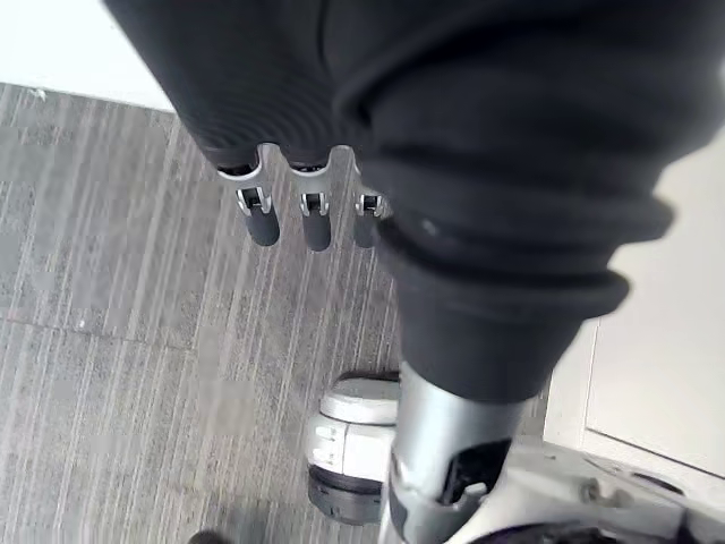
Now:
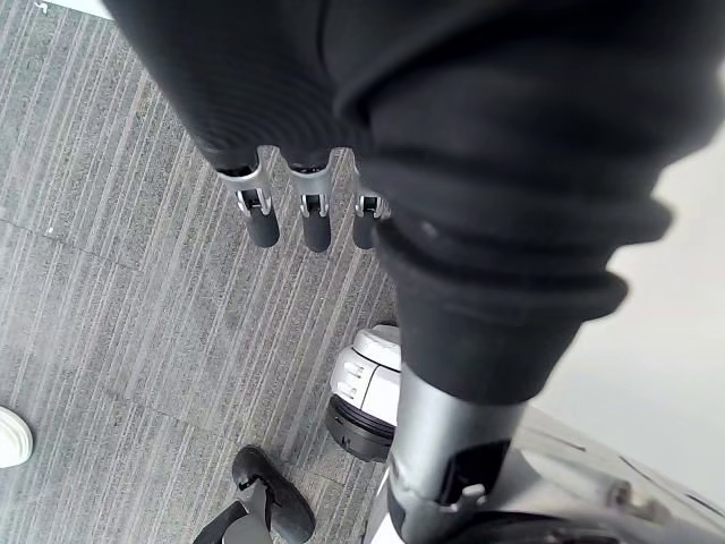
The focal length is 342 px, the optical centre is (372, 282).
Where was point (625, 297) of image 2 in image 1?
on the gripper
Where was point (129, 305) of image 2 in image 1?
[186, 388]
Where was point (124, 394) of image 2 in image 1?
[193, 485]
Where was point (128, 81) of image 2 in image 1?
[152, 160]
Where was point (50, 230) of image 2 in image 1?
[81, 324]
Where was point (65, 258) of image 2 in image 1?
[103, 352]
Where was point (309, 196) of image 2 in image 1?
on the gripper
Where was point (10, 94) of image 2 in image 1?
[12, 186]
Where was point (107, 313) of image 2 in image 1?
[161, 401]
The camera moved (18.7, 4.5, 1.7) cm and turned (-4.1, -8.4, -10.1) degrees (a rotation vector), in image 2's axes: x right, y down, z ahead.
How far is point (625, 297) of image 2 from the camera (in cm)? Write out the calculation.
In image 1: it moves with the camera, so can't triangulate
Depth ~ 7.6 cm
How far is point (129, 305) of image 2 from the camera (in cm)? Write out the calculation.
In image 1: (186, 388)
Lens distortion: small
Corrected for the turn = (186, 388) rotated by (4.1, 8.4, 10.1) degrees = (237, 329)
Disparity in x = 237 - 129 = 108 px
Pixels from centre = 237 - 372 = -135 px
Depth = (focal length * move right - pixels from centre * move ahead) / disparity = (342 * 18.7 - (-135) * 1.7) / 108 = (6395.4 - (-229.5)) / 108 = 6624.9 / 108 = 61.3 cm
